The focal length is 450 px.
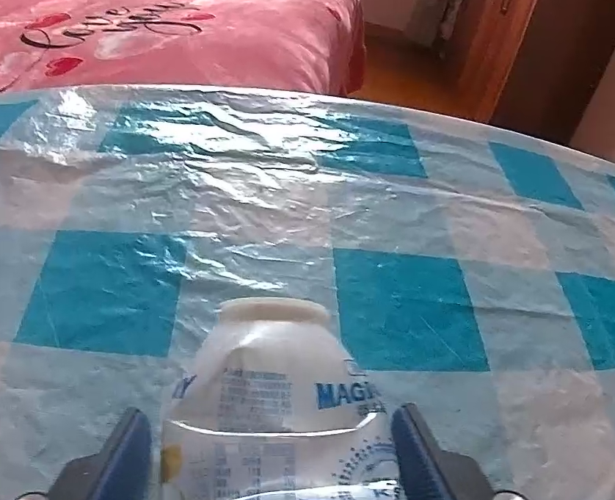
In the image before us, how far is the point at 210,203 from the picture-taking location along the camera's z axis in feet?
0.624

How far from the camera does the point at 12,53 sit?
0.509m

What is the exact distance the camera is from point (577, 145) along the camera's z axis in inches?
50.24

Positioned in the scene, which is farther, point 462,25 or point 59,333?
point 462,25

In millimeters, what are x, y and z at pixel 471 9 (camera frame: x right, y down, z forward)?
(725, -1058, 1673)

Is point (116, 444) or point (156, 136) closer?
point (116, 444)

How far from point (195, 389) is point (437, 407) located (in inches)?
3.15

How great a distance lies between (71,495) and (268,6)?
0.825 metres

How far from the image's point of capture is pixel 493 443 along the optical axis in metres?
0.132

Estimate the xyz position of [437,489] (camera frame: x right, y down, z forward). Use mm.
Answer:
(27, 48, 79)

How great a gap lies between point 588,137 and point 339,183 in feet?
4.511

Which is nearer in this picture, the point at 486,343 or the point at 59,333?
the point at 59,333

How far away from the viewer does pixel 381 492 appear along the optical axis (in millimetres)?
95

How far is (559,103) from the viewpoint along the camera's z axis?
124.4 cm

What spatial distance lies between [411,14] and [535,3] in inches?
46.78

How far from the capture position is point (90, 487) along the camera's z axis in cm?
7.3

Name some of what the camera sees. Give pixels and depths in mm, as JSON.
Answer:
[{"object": "bed", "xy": [57, 41], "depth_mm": 540}, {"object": "desk", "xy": [424, 231], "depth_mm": 201}, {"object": "crushed plastic bottle", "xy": [277, 482], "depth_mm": 94}, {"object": "wooden cabinet", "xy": [541, 5], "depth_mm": 1049}]

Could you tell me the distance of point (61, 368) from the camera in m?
0.125
